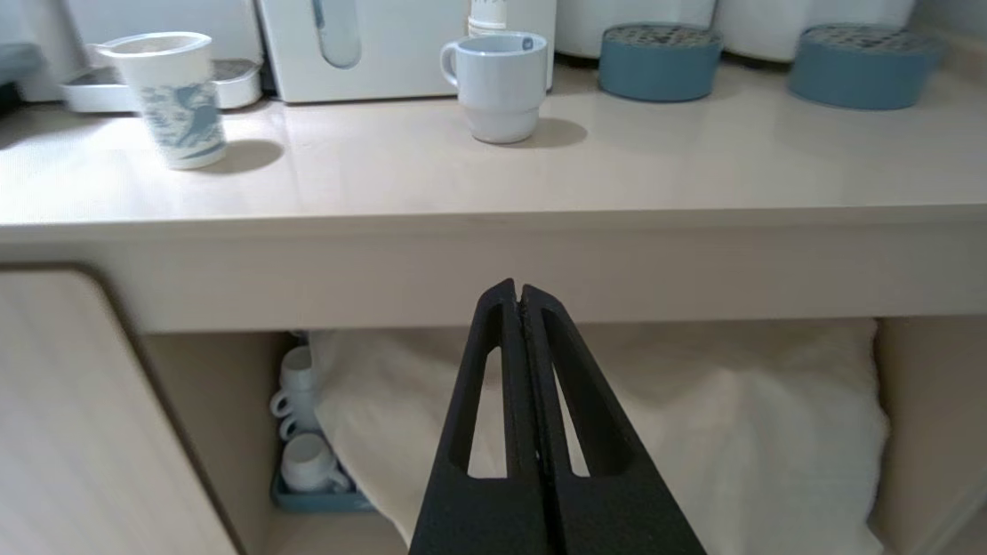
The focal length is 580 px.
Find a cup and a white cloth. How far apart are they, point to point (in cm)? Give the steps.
Cup: at (497, 74), depth: about 45.6 cm
White cloth: at (746, 394), depth: about 67.1 cm
Gap in the image plane: about 40.8 cm
Depth gap = 67.1 - 45.6 = 21.5 cm
Distance = sqrt(gap in the image plane^2 + depth gap^2) = sqrt(40.8^2 + 21.5^2) = 46.1 cm
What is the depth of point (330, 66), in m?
0.570
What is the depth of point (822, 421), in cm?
69.6
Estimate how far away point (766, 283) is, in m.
0.446
